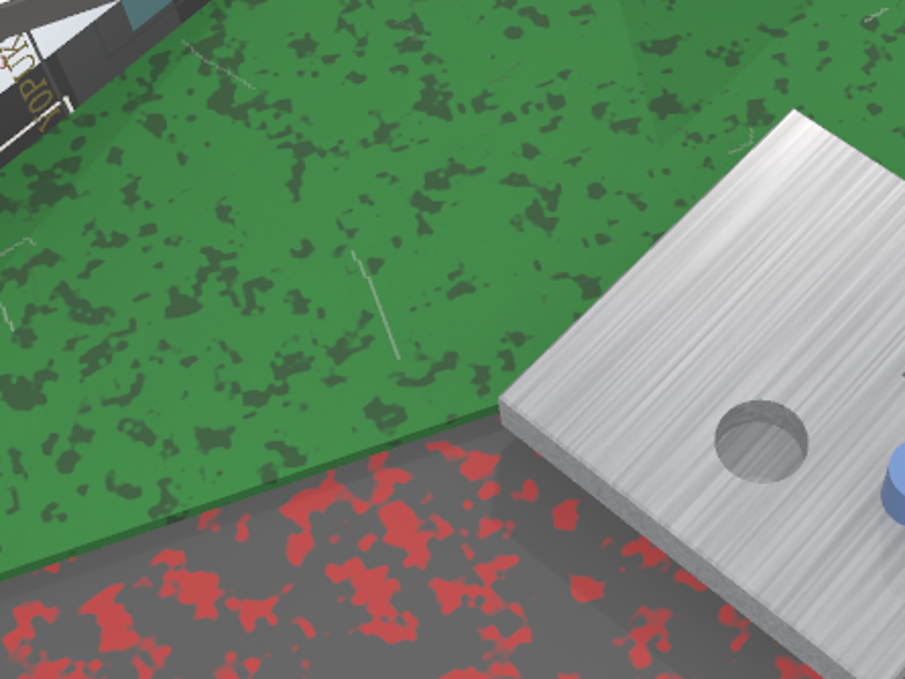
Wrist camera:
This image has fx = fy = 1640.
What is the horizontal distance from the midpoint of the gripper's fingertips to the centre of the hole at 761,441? around 7.0 centimeters
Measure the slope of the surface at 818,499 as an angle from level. around 0 deg
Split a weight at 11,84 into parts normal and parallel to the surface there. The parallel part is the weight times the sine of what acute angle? around 90 deg
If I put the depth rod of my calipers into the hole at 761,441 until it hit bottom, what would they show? around 0.7 centimeters
